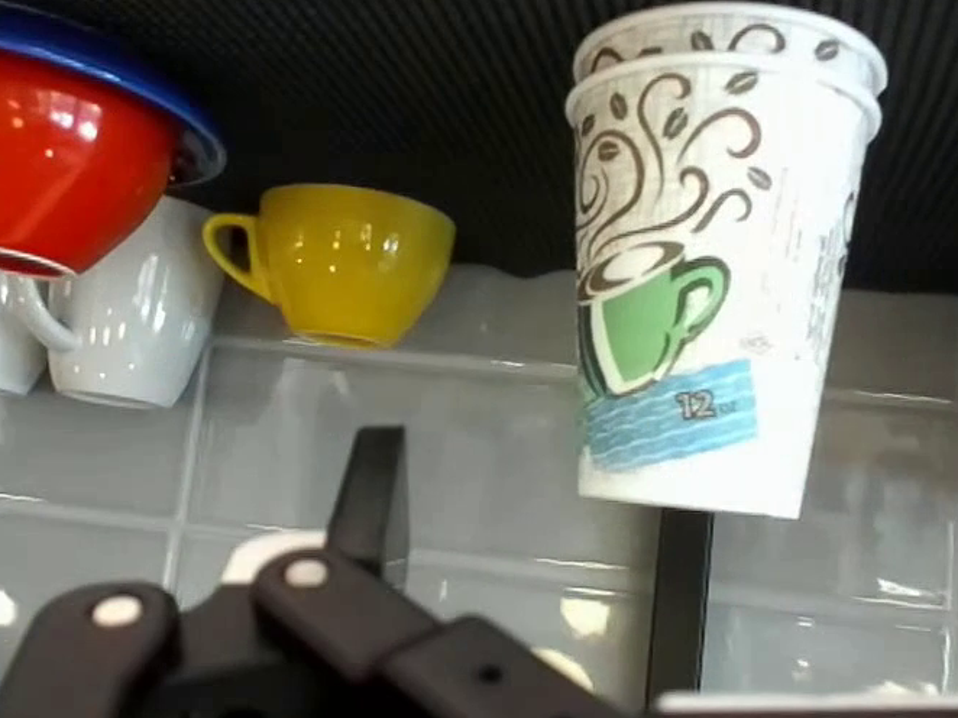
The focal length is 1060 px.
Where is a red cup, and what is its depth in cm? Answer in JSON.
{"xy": [18, 148], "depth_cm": 32.2}
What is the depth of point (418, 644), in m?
0.10
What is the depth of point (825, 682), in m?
0.51
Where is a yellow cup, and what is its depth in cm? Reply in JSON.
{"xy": [346, 242], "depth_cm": 46.9}
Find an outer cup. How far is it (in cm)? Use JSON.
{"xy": [718, 136], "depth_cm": 26.6}
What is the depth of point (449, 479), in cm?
55.7
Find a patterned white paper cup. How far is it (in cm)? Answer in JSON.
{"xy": [751, 28], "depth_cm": 26.4}
